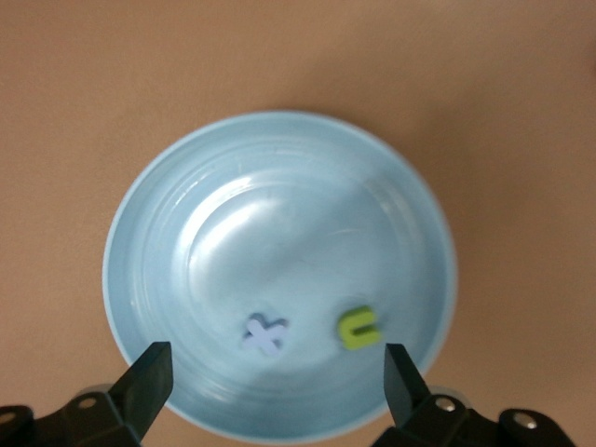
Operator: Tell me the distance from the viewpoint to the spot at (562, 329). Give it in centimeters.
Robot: 24.2
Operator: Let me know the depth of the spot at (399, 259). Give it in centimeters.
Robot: 22.3
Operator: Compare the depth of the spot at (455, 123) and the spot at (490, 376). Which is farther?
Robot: spot at (490, 376)
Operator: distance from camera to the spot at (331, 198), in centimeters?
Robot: 21.7
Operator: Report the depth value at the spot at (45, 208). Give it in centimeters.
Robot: 21.9
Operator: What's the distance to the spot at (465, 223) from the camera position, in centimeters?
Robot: 22.6
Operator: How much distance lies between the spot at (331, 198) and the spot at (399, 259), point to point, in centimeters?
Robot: 5.7
